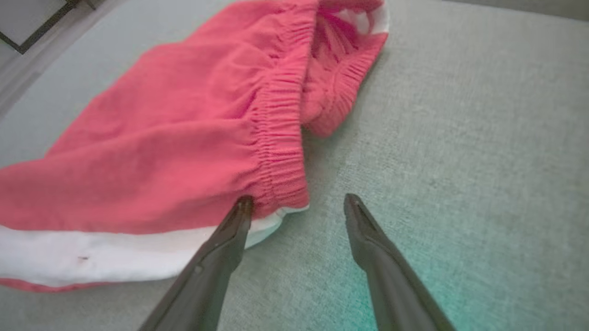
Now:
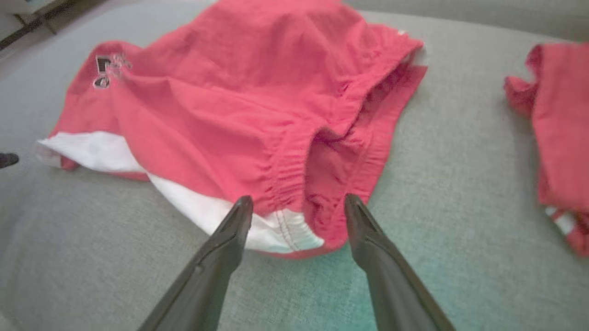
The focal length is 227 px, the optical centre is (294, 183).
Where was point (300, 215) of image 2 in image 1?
moved
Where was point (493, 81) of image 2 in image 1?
out of view
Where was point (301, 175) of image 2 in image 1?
moved
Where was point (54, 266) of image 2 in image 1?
out of view
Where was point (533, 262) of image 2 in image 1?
out of view
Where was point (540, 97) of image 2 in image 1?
out of view
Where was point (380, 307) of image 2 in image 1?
on the gripper
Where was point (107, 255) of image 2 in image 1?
out of view
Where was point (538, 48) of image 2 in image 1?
out of view
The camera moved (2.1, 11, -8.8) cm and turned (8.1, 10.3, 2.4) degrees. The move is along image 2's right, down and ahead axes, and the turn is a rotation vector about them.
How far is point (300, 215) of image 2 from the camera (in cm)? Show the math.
Same point in image 1: it moved, so can't triangulate
Depth by eye ≈ 10.3 cm
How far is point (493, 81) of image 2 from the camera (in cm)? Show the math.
Same point in image 1: out of view, so can't triangulate
Depth by eye ≈ 18.8 cm
